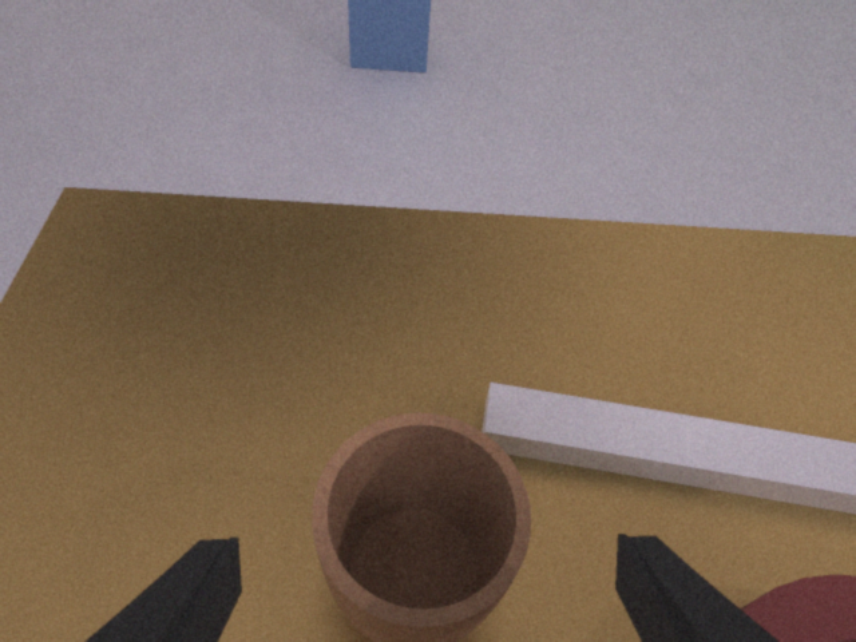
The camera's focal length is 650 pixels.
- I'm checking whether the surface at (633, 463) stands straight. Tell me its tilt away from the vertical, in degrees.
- 2°
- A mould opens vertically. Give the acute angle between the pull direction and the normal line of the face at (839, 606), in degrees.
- 0°
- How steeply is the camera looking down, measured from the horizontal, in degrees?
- 52°
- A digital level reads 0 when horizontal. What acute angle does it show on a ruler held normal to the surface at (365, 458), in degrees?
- 1°
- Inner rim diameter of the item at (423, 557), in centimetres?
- 4.6cm
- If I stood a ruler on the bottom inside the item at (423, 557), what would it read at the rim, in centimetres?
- 4.8cm
